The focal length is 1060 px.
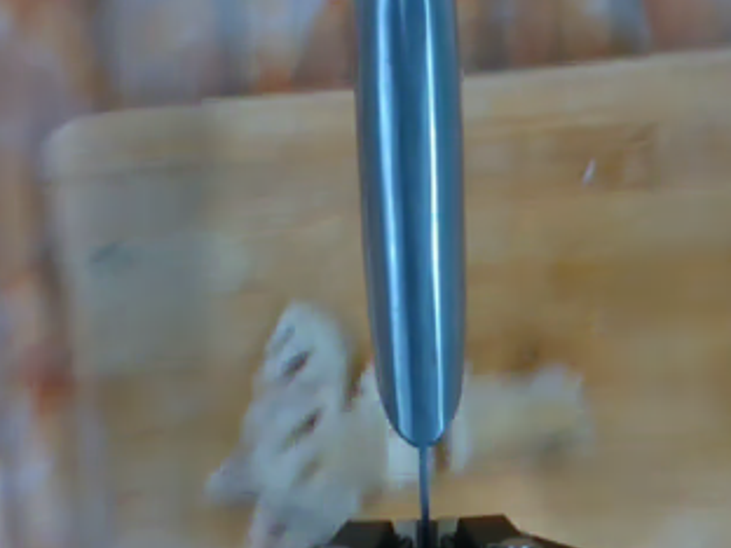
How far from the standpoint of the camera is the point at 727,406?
1.026ft

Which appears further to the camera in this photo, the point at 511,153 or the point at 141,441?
the point at 141,441

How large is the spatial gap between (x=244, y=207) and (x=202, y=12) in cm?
6.3

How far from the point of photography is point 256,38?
1.074 feet

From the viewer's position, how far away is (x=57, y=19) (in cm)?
33.3

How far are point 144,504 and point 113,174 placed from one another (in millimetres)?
102

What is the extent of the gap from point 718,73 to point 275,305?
0.147 meters

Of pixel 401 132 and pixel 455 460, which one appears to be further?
pixel 455 460

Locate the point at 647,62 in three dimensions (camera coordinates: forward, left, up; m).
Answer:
(0.301, -0.082, 0.061)

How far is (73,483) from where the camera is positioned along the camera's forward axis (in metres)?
0.354

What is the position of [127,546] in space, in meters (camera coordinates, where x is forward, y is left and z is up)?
(0.337, 0.074, -0.085)

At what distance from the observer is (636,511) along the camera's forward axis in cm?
32.0

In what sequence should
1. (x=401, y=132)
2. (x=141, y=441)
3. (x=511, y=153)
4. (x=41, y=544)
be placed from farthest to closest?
1. (x=41, y=544)
2. (x=141, y=441)
3. (x=511, y=153)
4. (x=401, y=132)

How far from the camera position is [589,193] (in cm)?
30.7

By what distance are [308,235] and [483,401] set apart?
0.240 ft

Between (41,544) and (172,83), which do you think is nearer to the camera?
(172,83)

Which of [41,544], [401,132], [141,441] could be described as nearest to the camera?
[401,132]

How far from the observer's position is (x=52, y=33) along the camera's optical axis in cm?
33.3

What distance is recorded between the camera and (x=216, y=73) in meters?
0.330

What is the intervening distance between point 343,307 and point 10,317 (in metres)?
0.110

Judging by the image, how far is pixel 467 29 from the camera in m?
0.320

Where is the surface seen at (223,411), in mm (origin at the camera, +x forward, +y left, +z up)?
(328, 43, -42)

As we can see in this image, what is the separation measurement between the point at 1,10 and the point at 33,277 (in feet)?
0.273
